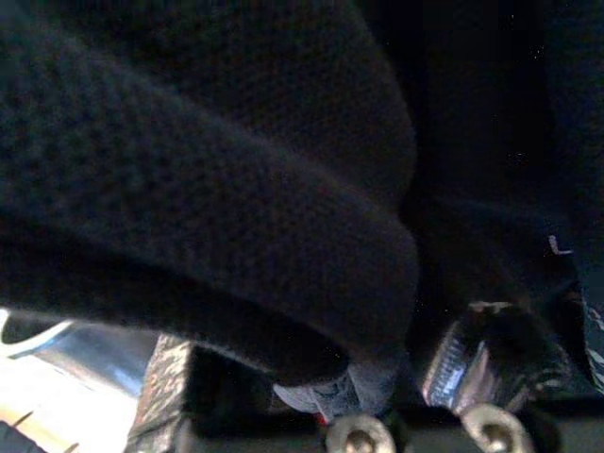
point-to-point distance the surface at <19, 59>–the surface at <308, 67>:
3.4 cm
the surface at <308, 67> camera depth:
5.1 cm
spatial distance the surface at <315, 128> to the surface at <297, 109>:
0.3 cm
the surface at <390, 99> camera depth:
5.9 cm
